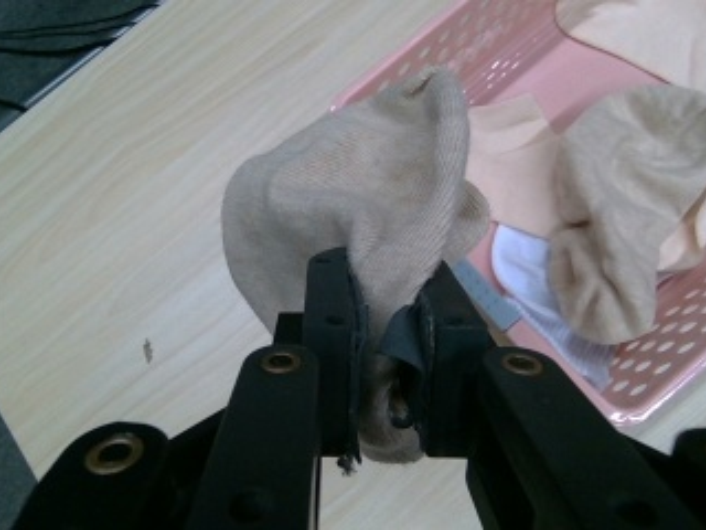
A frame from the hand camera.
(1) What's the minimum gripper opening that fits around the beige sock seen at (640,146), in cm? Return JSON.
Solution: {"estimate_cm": 7.0}
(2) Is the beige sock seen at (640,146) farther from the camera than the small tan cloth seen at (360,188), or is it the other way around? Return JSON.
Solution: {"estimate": "beige sock"}
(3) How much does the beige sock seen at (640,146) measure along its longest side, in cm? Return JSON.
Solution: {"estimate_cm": 14.8}
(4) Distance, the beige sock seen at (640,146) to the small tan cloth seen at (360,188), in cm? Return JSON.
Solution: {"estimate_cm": 23.8}
